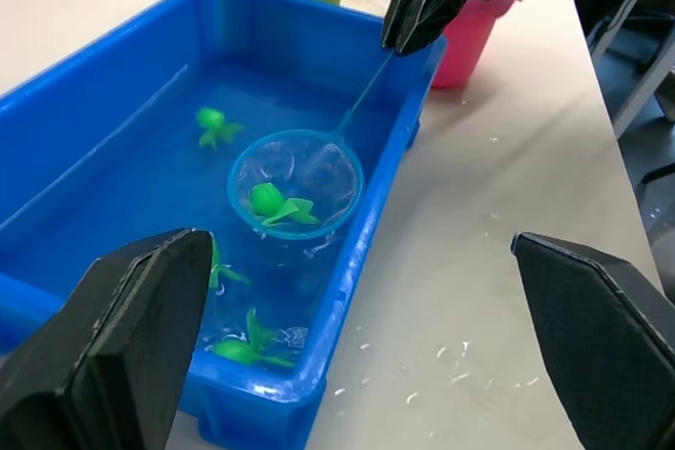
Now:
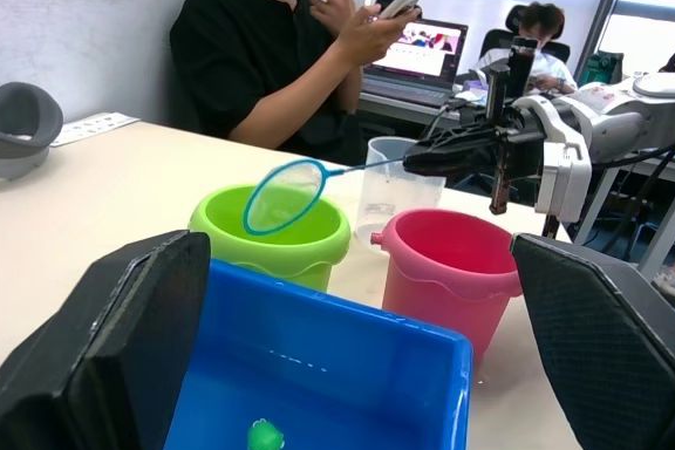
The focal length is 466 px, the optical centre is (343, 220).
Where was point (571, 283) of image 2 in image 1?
on the gripper
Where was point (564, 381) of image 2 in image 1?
on the gripper
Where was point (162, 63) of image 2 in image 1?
out of view
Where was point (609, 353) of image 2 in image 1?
on the gripper
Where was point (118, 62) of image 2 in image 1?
out of view
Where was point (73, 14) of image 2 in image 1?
out of view
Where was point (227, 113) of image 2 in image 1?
out of view
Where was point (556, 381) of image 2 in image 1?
on the gripper
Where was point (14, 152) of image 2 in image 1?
out of view
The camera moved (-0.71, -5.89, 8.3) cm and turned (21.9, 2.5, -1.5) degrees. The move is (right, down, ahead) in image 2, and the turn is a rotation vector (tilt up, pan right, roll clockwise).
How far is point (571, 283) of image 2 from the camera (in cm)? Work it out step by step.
Match in image 1: it moves with the camera, so can't triangulate
Estimated depth ≈ 7.7 cm
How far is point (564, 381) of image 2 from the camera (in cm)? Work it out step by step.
Match in image 1: it moves with the camera, so can't triangulate
Estimated depth ≈ 7.9 cm
